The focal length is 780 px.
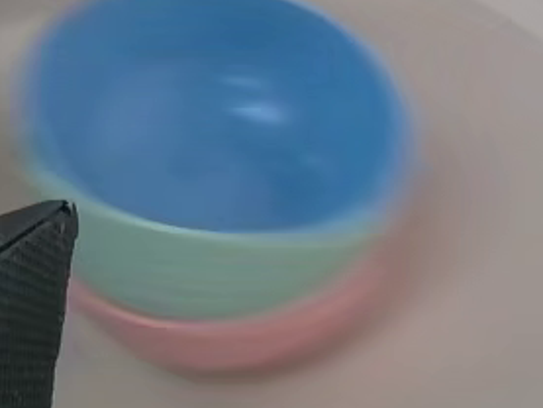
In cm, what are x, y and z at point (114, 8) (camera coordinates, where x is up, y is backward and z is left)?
(7.2, -28.1, 5.8)

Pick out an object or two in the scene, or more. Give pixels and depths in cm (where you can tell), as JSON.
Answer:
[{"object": "green bowl", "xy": [202, 259]}, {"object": "pink bowl", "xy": [222, 336], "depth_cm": 25.5}]

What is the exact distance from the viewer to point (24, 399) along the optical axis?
8.2 cm

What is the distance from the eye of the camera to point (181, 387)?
27.8cm

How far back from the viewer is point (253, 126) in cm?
31.2

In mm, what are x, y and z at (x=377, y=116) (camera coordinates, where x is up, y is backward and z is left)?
(30, -269, -37)

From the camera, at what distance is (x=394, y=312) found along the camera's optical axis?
29.5 cm

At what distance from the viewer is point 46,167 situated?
237mm

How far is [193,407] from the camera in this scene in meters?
0.273

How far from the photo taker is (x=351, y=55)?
0.928 feet

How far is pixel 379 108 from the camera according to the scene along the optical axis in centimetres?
27.0

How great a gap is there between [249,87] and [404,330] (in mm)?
111
